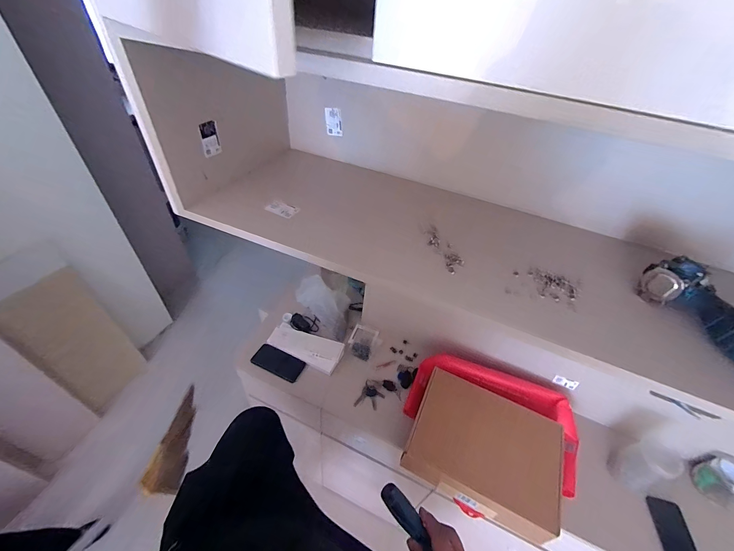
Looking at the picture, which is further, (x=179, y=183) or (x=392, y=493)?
(x=179, y=183)

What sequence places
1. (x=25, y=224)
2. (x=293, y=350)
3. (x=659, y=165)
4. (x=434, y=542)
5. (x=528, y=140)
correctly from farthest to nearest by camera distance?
(x=25, y=224), (x=293, y=350), (x=528, y=140), (x=659, y=165), (x=434, y=542)

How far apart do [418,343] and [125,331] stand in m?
1.832

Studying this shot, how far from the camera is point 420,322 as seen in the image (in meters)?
1.036

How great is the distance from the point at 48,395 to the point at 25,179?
106.1cm

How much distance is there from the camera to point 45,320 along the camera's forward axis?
144.7 cm

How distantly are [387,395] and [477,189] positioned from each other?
2.074 feet

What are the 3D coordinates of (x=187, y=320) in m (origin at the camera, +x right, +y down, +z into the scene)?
(-1.266, 0.315, 2.188)

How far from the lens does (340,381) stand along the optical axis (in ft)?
3.270

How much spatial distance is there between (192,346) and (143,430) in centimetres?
53.8

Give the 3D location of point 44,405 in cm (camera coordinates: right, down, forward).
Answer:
(-157.4, 63.3, 151.2)

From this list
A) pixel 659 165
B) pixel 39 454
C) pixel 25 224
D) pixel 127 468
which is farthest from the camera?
pixel 127 468

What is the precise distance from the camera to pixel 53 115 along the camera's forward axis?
1176 millimetres

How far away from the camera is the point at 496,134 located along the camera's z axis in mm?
701

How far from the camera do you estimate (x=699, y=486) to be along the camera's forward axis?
0.818 meters

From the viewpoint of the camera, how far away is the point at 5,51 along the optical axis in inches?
36.53

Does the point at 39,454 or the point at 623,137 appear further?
the point at 39,454

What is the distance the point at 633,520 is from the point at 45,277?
2292 millimetres

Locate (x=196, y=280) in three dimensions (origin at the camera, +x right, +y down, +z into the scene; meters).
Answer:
(-1.269, 0.040, 2.301)

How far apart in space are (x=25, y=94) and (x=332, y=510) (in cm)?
178.5

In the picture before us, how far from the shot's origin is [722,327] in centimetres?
43.7

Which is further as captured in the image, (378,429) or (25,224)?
(25,224)

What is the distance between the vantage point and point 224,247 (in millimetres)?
2305
